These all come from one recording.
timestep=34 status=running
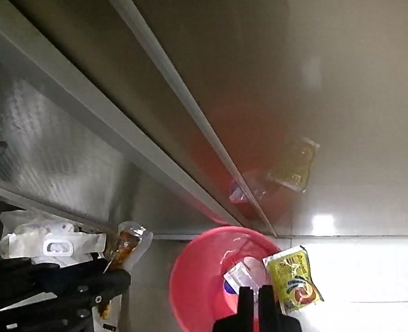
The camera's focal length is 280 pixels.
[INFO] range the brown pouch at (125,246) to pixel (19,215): 47.6 centimetres.
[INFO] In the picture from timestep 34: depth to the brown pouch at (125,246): 18.7 centimetres.
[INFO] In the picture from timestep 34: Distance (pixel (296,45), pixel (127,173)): 22.9 centimetres.
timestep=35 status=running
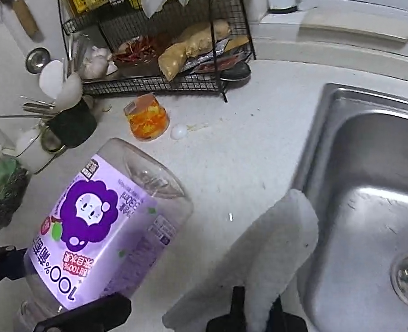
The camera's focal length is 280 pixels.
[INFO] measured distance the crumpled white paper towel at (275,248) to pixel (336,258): 39.2 centimetres.
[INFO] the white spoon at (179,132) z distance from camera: 43.1 centimetres.
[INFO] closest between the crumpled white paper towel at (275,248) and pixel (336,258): The crumpled white paper towel at (275,248).
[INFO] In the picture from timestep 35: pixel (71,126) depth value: 48.7 centimetres.
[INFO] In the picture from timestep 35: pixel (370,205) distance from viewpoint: 44.7 centimetres.
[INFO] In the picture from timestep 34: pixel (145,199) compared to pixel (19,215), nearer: Pixel (145,199).
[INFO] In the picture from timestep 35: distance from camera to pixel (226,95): 46.0 centimetres.
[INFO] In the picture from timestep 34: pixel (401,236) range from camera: 53.6 centimetres.
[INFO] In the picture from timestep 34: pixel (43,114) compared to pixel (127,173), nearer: Pixel (43,114).
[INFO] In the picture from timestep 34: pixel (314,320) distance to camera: 54.0 centimetres.
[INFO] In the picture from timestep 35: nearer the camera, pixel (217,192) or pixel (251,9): Pixel (217,192).
